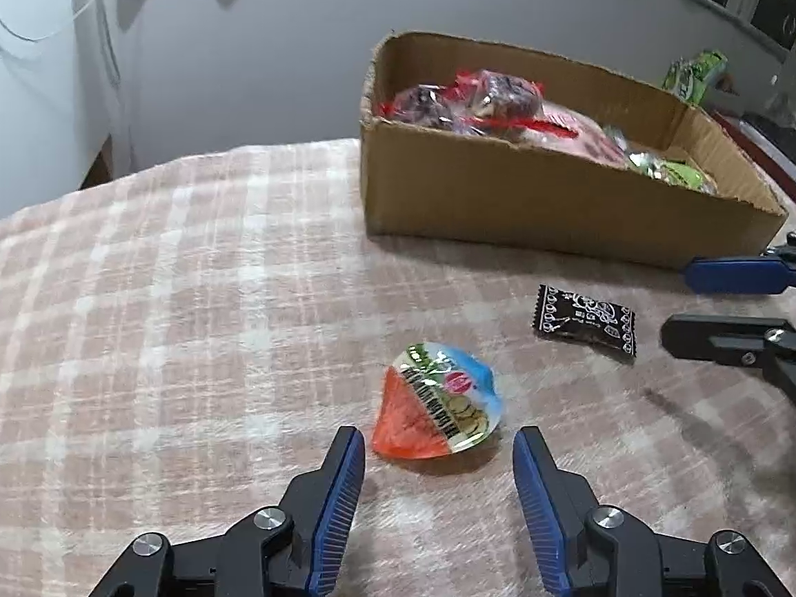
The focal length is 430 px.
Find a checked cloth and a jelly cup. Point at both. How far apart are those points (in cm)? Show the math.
Checked cloth: pixel (137, 353), depth: about 15.0 cm
Jelly cup: pixel (439, 405), depth: about 14.0 cm
Offset across the image: about 13.1 cm
Depth offset = 15.0 - 14.0 = 1.0 cm
Total distance = sqrt(offset across the image^2 + depth offset^2) = sqrt(13.1^2 + 1.0^2) = 13.1 cm
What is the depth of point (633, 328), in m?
0.19
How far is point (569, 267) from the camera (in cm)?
21.7
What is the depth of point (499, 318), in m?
0.19
